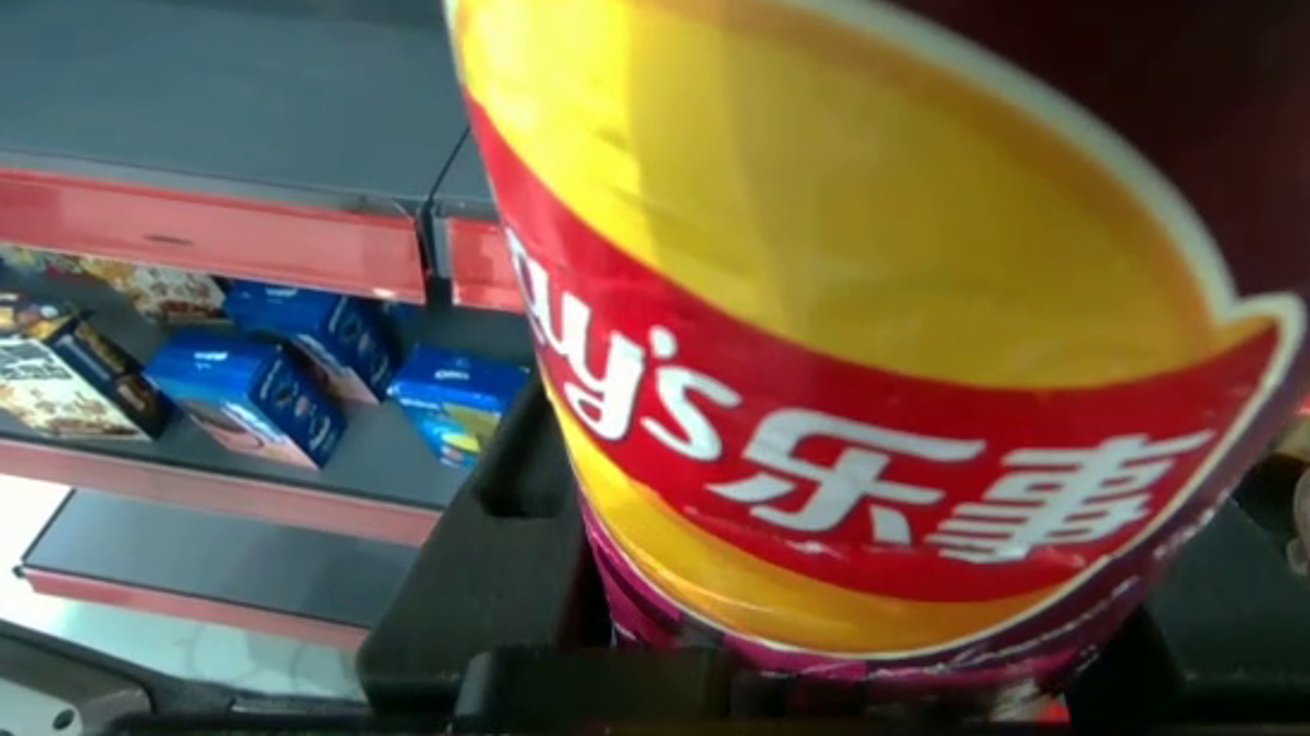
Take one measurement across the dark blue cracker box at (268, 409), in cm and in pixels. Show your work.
Real size ≈ 15.7 cm
Endpoints: (180, 333), (326, 460)
Size in the image = √((326 − 180)² + (460 − 333)²) = 194 px
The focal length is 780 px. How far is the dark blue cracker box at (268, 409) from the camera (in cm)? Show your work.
Depth = focal length × real size / size in the image = 780 × 15.7 / 194 = 63.1 cm
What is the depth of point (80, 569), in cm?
105.8
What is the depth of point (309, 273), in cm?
36.9
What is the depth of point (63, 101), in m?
0.404
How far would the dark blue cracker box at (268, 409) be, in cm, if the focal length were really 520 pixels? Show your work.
Depth = focal length × real size / size in the image = 520 × 15.7 / 194 = 42.1 cm
